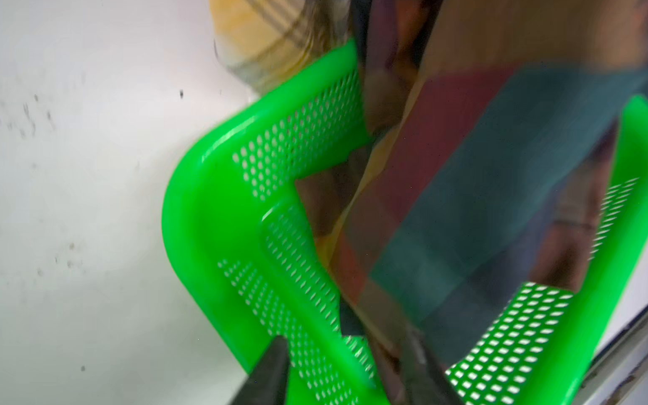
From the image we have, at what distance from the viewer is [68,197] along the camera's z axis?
11.16 inches

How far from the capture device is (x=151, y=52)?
1.133 feet

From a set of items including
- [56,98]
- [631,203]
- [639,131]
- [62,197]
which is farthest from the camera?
[56,98]

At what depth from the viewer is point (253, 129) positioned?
210 millimetres

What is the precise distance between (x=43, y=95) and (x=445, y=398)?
436 millimetres

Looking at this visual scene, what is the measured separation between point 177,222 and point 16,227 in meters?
0.20

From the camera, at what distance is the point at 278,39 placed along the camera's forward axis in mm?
182

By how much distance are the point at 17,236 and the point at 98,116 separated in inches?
4.85

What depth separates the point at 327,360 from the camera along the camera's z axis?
23.3 centimetres

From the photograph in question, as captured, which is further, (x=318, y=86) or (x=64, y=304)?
(x=64, y=304)

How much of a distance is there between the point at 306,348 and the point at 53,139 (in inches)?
12.36

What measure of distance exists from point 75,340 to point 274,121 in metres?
0.23

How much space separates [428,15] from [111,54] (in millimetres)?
360

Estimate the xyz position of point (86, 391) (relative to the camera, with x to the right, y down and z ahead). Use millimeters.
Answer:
(-177, 133, 235)

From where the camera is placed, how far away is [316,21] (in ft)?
0.59

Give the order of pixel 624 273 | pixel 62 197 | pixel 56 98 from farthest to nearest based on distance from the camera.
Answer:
pixel 56 98 > pixel 62 197 > pixel 624 273

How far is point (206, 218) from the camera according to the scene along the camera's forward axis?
20.1cm

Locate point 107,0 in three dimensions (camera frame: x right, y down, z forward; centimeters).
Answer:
(-27.2, -24.0, 37.1)

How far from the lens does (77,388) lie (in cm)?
23.5

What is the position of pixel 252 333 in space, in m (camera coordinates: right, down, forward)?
(-0.039, 0.067, 0.162)

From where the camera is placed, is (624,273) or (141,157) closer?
(624,273)

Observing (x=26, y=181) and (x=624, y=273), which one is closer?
(x=624, y=273)

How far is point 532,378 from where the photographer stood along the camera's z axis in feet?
0.54
